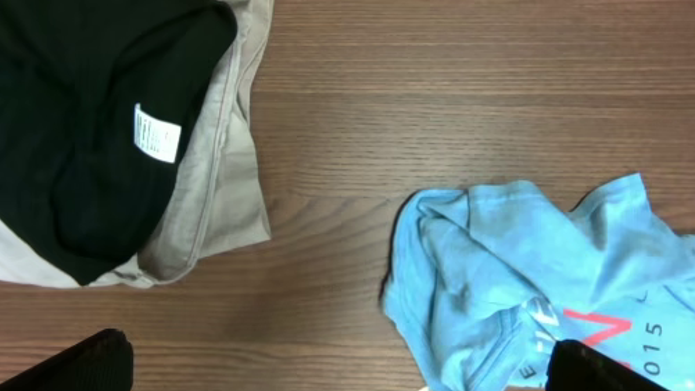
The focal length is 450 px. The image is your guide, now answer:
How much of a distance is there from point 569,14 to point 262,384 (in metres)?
0.418

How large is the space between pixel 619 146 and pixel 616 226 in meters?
0.074

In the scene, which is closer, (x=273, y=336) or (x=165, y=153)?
(x=165, y=153)

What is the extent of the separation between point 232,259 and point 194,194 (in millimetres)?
65

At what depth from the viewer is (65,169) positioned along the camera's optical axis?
0.285 metres

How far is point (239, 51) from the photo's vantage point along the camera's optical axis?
35.7 cm

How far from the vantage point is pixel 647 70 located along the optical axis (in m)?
0.399

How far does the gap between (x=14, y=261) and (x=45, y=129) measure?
11.9cm

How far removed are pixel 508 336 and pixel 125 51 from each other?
14.21 inches

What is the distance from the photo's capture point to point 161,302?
0.378 meters

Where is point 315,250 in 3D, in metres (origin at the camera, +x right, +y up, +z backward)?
(-0.027, -0.047, -0.384)

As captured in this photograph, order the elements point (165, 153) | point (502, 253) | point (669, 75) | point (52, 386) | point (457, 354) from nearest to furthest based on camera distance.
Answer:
point (52, 386) → point (165, 153) → point (502, 253) → point (457, 354) → point (669, 75)

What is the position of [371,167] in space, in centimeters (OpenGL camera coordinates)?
(2.0, 2.4, -38.8)

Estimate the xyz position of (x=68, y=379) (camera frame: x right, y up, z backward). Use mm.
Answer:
(-47, -31, -74)

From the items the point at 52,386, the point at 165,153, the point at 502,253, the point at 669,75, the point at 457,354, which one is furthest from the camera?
the point at 669,75

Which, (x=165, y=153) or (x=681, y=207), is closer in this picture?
(x=165, y=153)

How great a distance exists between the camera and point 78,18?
0.284m

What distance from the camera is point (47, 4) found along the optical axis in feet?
0.921

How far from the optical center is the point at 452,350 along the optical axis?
0.372 m

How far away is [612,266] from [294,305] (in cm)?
25.9

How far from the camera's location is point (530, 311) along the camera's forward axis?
376 mm

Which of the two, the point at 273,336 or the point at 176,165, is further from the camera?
the point at 273,336

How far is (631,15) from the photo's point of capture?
0.400 m
